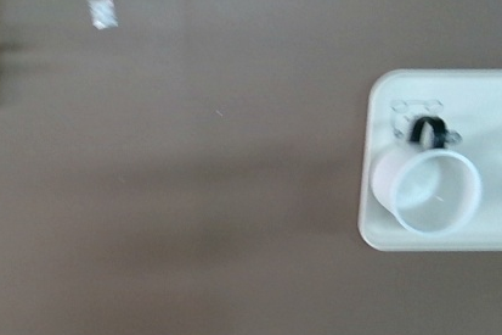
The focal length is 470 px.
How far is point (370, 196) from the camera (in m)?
0.580
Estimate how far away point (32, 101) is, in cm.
56.0
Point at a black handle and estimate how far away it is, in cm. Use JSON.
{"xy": [438, 126], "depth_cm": 50.6}
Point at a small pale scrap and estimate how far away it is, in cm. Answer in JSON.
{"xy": [102, 6], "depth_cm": 53.1}
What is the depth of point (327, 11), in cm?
52.8
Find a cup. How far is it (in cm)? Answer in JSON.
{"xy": [429, 185], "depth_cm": 57.8}
